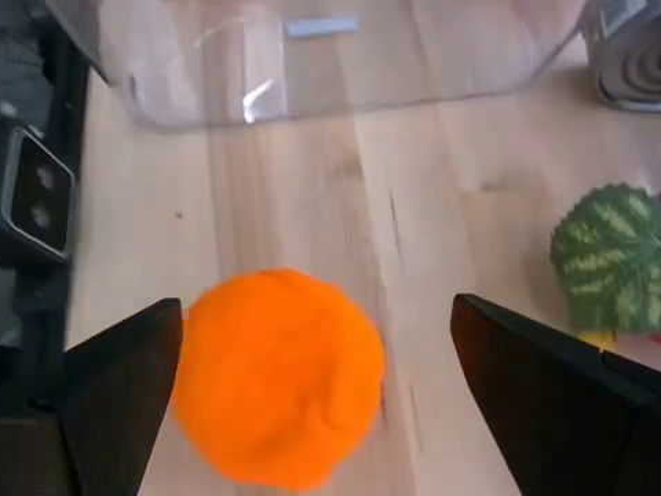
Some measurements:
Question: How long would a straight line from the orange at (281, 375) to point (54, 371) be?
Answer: about 0.081 m

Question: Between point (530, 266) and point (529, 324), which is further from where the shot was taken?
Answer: point (530, 266)

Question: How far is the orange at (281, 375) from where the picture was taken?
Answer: about 0.139 m

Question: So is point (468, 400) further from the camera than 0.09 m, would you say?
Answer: yep

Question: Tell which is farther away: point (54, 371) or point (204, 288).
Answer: point (204, 288)

